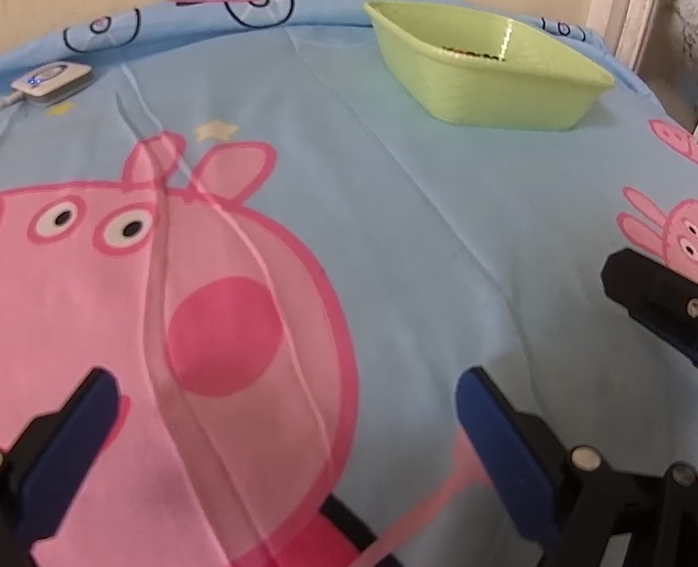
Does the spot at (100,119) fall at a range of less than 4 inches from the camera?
no
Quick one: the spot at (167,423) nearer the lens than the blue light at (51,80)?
yes
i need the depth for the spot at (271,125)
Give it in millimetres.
232
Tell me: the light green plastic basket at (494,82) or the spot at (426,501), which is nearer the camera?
spot at (426,501)
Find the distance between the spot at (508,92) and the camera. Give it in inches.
9.2
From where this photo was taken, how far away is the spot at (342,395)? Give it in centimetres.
13.1
